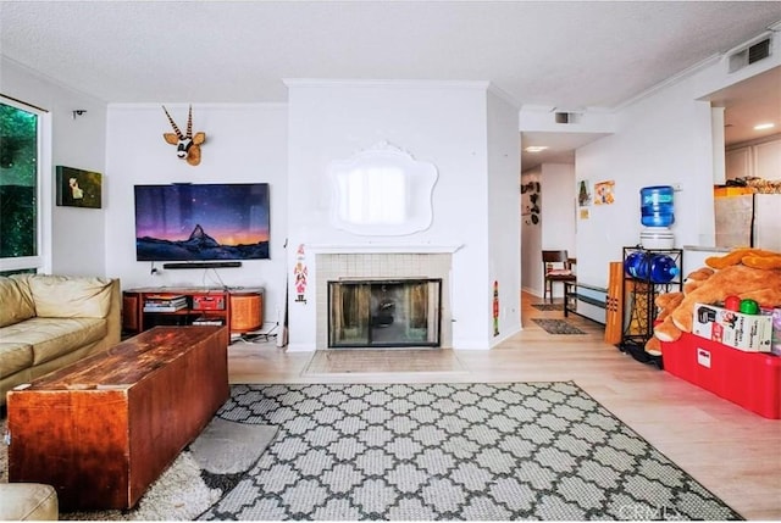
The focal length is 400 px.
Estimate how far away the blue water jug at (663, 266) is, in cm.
370.9
